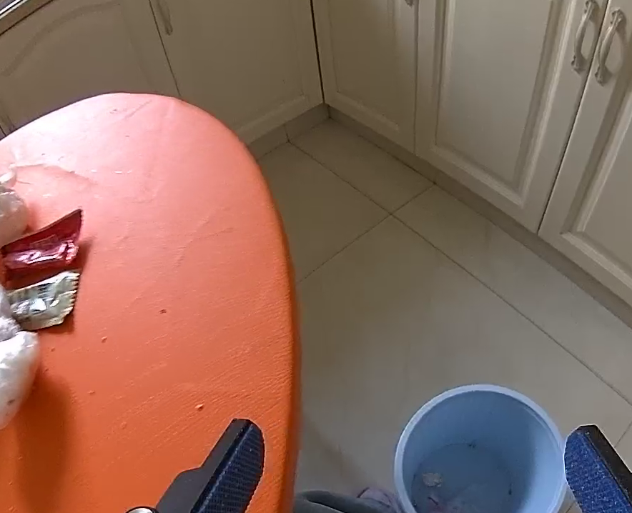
The z-distance from the camera to the surface at (585, 332) is 93 cm.
Measured point to point, the red wrapper near (43, 249) and the green-white wrapper near (46, 303) are 5 cm apart.
The distance from the light blue bin near (477, 466) to the orange table near (161, 267) is 77 cm.
The light blue bin near (477, 466) is at a depth of 78 cm.
Looking through the camera, the green-white wrapper near (46, 303) is about 24 cm away.
In this photo, of the orange table near (161, 267) and the surface at (483, 198), the more distant one is the surface at (483, 198).
The red wrapper near (43, 249) appears at a camera distance of 27 cm.
From the viewpoint of this photo, the surface at (432, 141) is 116 cm away.
